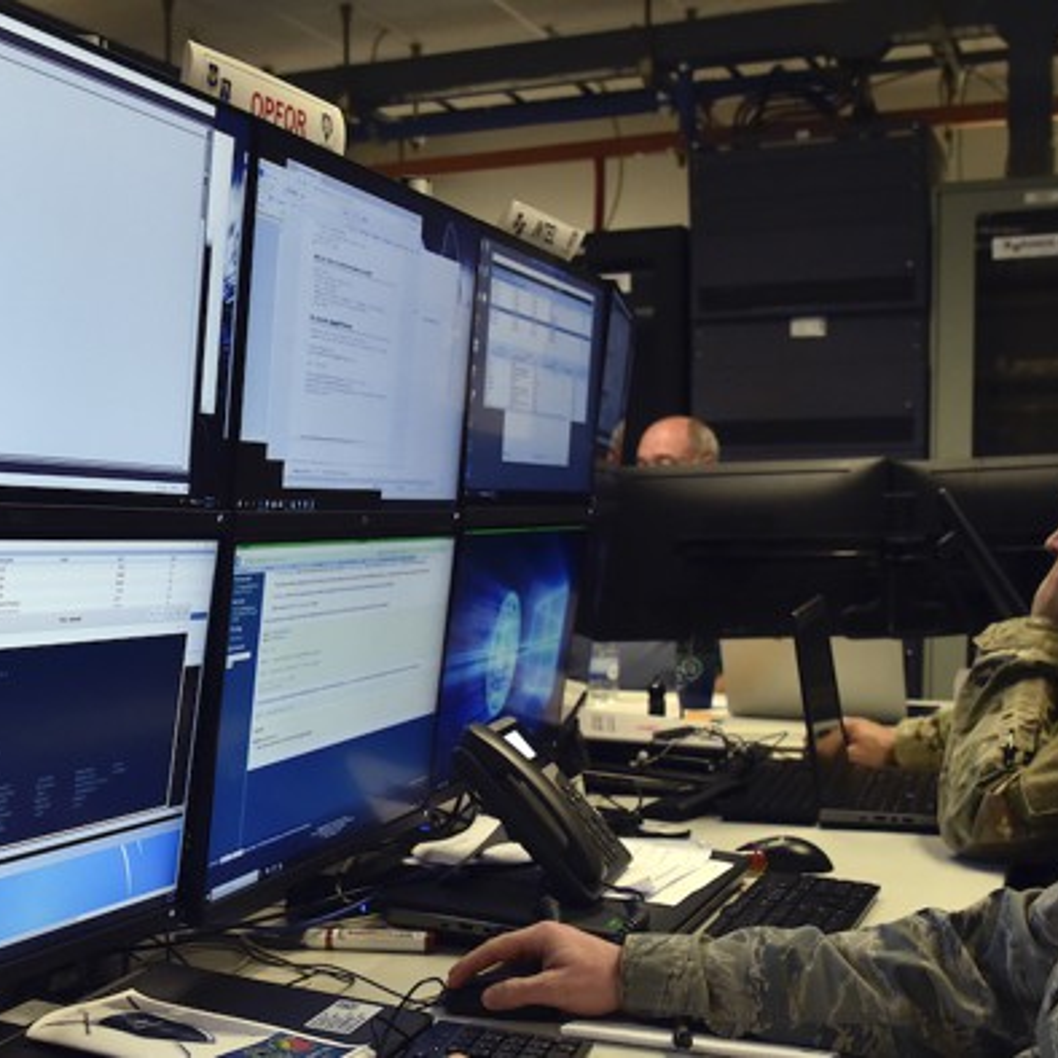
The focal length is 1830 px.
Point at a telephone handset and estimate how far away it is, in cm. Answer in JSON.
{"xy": [541, 812], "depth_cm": 175.3}
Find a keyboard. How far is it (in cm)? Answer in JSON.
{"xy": [796, 903], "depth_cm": 180.7}
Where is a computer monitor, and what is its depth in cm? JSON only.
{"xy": [318, 710], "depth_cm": 167.5}
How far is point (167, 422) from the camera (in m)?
1.432
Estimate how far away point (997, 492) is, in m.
2.480
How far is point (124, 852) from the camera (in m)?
1.447
